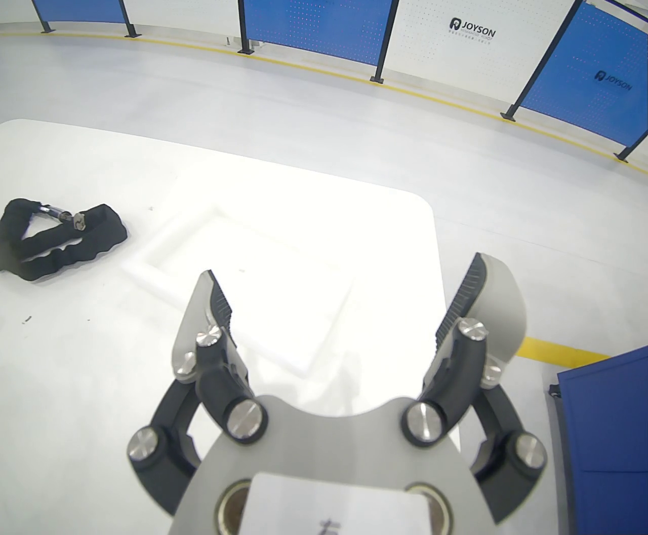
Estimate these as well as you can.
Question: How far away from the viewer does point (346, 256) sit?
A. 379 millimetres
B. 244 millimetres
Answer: A

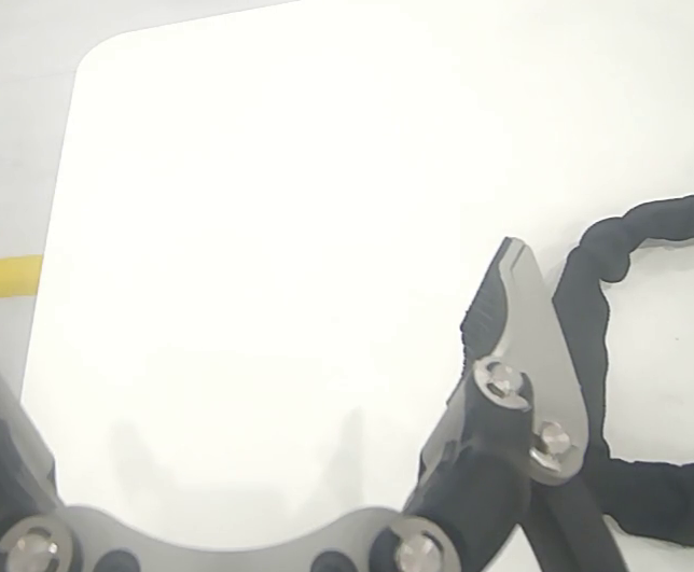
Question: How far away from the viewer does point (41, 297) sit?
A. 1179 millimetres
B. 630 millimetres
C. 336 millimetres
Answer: C

